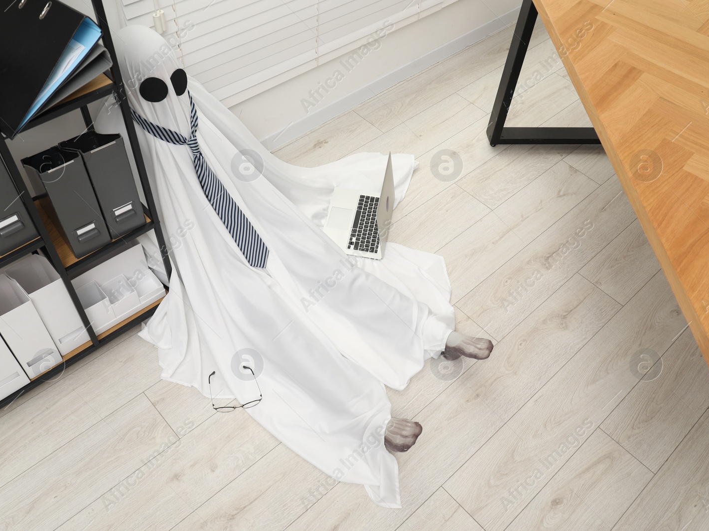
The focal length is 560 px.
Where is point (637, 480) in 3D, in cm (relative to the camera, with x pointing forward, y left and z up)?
(175, -88, -67)

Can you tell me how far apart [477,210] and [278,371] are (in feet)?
3.81

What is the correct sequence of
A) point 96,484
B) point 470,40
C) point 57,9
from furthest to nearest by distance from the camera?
1. point 470,40
2. point 96,484
3. point 57,9

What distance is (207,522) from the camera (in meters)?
1.58

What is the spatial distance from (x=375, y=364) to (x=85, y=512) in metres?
0.95

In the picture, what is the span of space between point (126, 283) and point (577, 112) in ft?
7.59

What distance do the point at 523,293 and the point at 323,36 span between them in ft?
4.49

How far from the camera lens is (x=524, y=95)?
9.75 feet

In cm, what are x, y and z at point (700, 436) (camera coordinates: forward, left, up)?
(185, -113, -56)

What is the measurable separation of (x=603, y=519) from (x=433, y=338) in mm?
726

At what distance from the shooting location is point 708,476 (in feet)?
5.82

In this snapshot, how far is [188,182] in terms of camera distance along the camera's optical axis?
1.72 meters

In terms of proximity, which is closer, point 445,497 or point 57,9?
point 57,9

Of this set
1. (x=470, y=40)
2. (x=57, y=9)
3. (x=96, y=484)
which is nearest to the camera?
(x=57, y=9)

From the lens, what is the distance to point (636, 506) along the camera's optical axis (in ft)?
5.59

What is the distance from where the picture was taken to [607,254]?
7.59 ft

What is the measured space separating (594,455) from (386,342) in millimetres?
744

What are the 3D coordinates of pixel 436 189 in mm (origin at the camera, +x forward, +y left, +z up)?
(2509, -364, 340)

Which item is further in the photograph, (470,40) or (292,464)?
(470,40)

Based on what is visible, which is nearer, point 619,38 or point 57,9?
point 57,9

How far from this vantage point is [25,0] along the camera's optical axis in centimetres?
129

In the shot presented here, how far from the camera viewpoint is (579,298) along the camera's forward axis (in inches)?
85.4

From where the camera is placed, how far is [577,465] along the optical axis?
1767 millimetres
